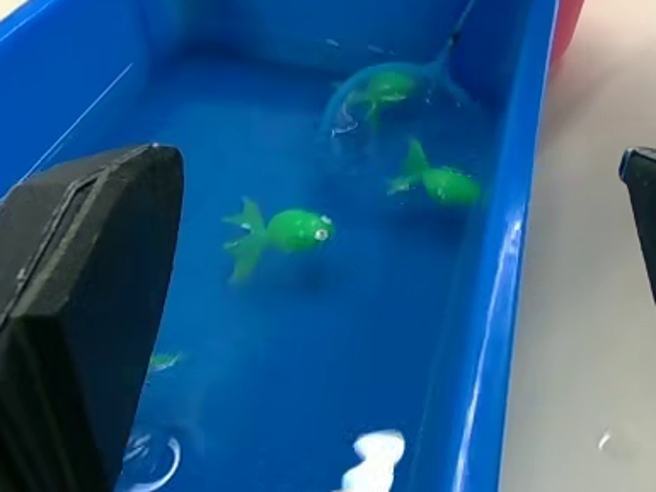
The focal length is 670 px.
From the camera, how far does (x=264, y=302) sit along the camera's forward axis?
0.230 meters

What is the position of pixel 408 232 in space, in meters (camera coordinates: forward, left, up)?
(0.247, -0.029, 0.005)

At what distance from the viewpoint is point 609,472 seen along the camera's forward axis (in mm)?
193

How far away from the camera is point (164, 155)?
0.090 m

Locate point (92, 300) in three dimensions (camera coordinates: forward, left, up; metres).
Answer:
(0.065, 0.022, -0.005)

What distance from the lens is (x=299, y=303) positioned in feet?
0.752

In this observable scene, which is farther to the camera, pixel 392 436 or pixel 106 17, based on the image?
pixel 106 17

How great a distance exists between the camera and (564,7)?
0.298m

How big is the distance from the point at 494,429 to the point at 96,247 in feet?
0.314

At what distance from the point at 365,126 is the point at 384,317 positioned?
0.322 feet

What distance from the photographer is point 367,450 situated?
0.194 m

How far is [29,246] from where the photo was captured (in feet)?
0.212

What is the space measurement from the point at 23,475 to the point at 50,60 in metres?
0.235

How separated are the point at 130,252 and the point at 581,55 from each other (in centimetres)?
34.7

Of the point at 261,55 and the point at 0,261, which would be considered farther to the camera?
the point at 261,55

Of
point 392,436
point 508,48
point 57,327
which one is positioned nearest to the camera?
point 57,327

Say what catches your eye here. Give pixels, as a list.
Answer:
- net (385, 97)

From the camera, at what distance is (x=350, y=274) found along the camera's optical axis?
236 mm
